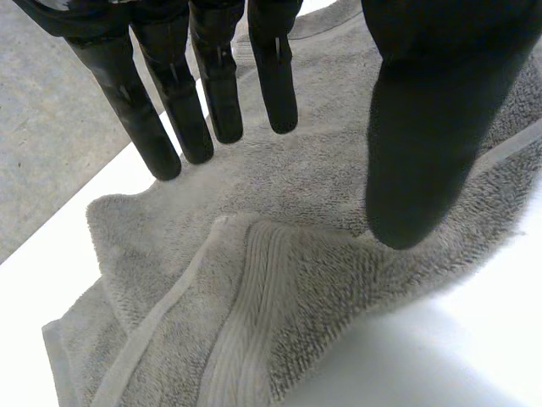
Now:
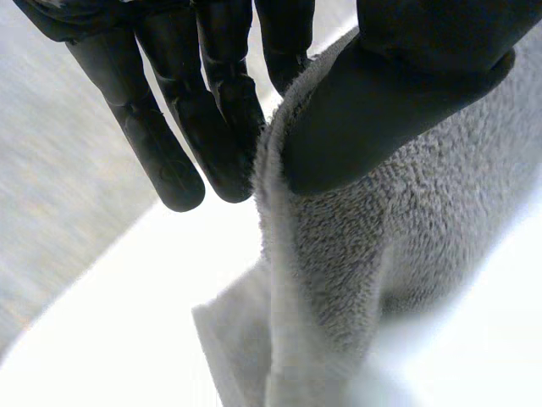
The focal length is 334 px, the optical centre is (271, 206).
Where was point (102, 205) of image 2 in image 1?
[17, 180]
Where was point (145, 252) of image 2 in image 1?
[65, 231]
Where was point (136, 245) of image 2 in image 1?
[58, 223]
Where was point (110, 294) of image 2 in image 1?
[22, 278]
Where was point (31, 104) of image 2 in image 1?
out of view
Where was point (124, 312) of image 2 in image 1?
[30, 298]
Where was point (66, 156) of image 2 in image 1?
out of view
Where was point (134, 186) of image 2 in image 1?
[55, 158]
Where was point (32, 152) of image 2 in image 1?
out of view
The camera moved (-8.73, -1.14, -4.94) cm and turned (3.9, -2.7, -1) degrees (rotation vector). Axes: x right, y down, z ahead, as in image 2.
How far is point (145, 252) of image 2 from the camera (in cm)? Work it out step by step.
Same point in image 1: (65, 231)
Lens distortion: small
Without the rotation = (65, 231) rotated by (-3.9, 2.7, 1) degrees = (84, 250)
Parallax in x = 84 − 145 = -61 px
Pixels from centre = 84 − 271 = -187 px
Depth = (focal length × move right − pixels from centre × move ahead) / parallax = (334 × (-8.73) − (-187) × (-4.94)) / (-61) = (-2915.82 − 923.78) / (-61) = -3839.6 / (-61) = 62.9 cm
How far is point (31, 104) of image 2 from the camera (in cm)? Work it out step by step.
Same point in image 1: out of view, so can't triangulate
Estimated depth ≈ 56.3 cm
